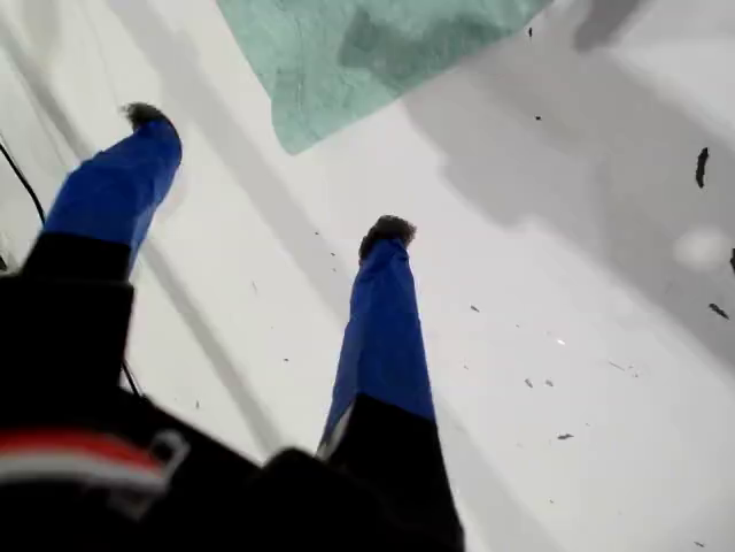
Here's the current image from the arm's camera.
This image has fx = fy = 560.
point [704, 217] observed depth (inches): 6.8
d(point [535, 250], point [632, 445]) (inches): 3.5
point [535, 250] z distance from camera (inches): 8.4
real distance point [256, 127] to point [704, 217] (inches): 7.7
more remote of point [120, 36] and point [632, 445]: point [120, 36]
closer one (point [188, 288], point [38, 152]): point [188, 288]
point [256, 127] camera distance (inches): 10.9
